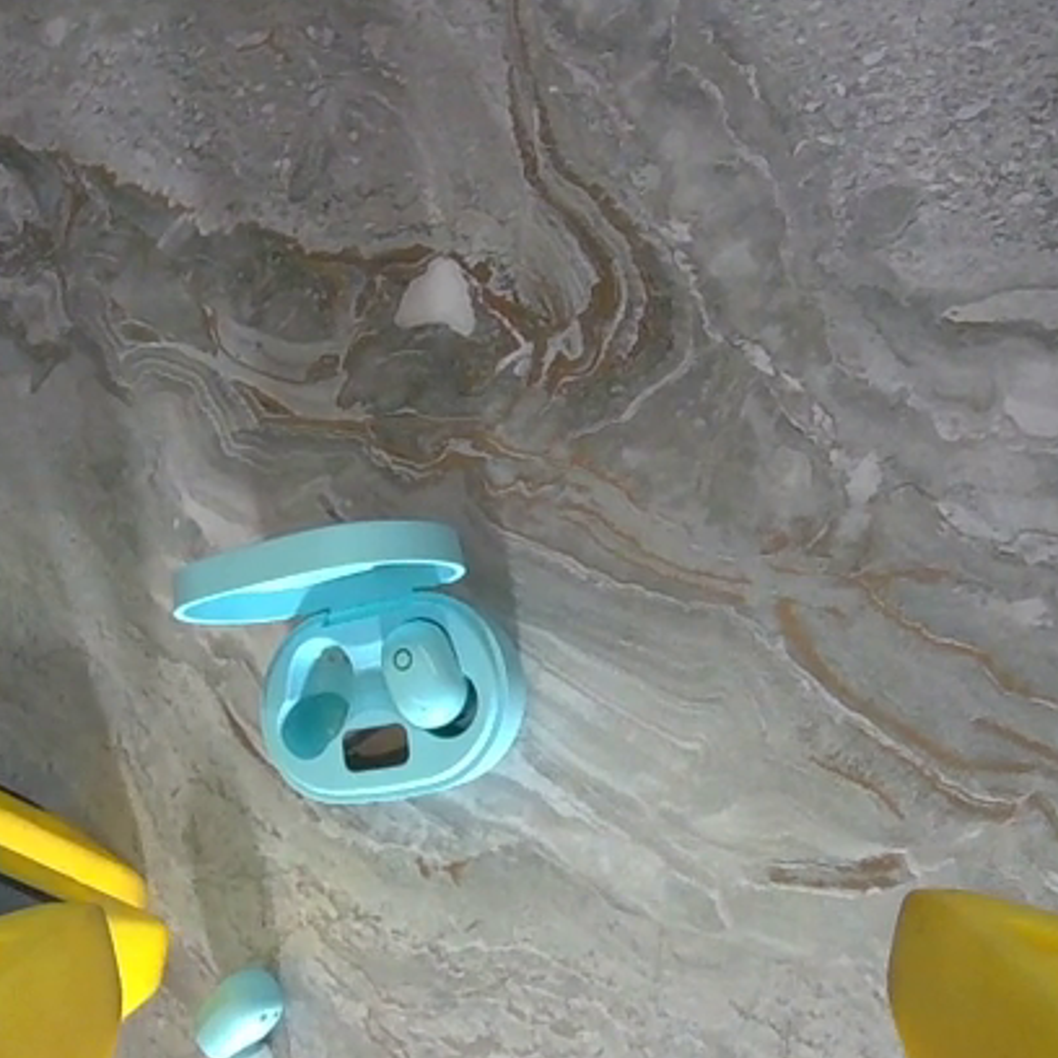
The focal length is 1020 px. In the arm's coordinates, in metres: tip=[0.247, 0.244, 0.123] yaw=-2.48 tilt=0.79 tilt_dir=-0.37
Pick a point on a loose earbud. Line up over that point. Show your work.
Loose earbud: at (237, 1010)
Spot straight below the gripper: (769, 860)
Gap right in the image ≈ -0.115 m
Gap up in the image ≈ -0.032 m
Image right, in the arm's axes = (cos(yaw), sin(yaw)) = (cos(-2.48), sin(-2.48)) = (-0.789, -0.614)
Image up, in the arm's axes = (-sin(yaw), cos(yaw)) = (0.614, -0.789)
Move = gap right × image right + gap up × image up = -0.115 × (-0.789, -0.614) + (-0.032) × (0.614, -0.789) = (0.071, 0.096) m
New position = tip + move = (0.247, 0.244) + (0.071, 0.096) = (0.318, 0.340) m
Length of the move = √(0.071² + 0.096²) = 0.119 m
Lined up before the move (within 0.02 m)? 0.119 ≥ 0.02, so no
